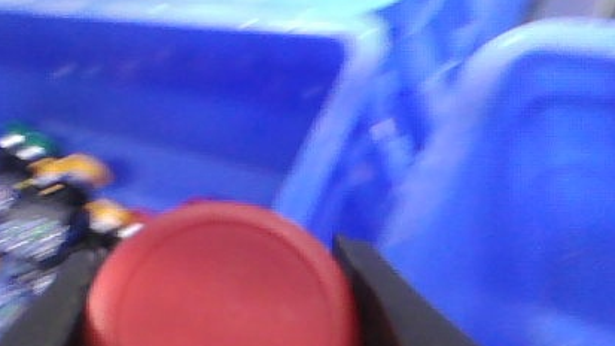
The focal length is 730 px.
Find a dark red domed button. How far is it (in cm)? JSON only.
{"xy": [222, 340], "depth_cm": 9.4}
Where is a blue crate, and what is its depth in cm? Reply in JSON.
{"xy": [541, 218], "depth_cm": 36.4}
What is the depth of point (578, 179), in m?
0.350
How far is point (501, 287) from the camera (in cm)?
33.5
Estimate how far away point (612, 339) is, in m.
0.366
